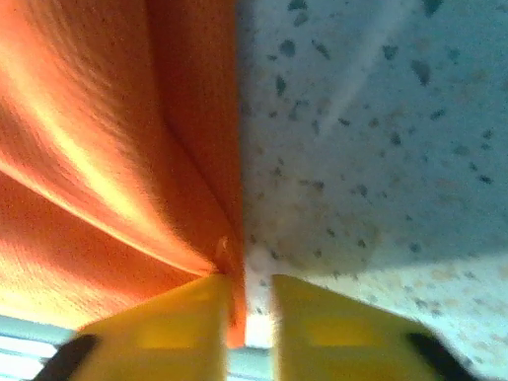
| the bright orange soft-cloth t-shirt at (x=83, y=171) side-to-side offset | 1.3 inches left |
